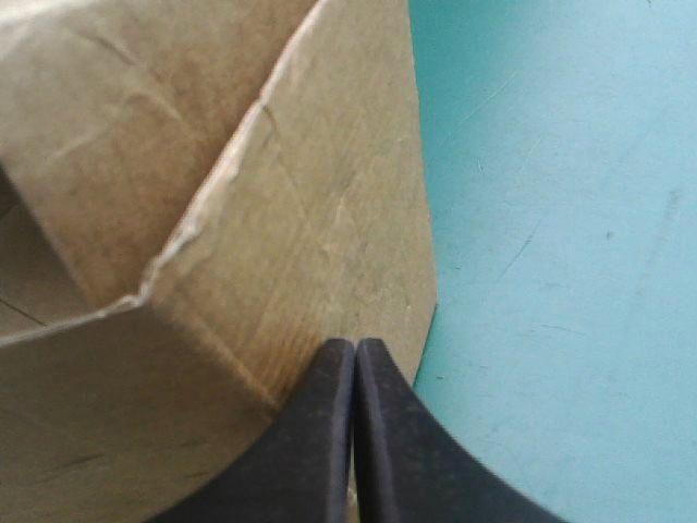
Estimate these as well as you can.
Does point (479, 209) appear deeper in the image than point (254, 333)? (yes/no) yes
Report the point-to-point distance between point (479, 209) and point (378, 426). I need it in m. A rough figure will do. 0.21
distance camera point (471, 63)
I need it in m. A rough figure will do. 0.33
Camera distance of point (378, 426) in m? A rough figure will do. 0.08
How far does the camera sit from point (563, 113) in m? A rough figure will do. 0.30
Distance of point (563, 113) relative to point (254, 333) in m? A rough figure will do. 0.26
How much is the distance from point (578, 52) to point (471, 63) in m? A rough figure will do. 0.06
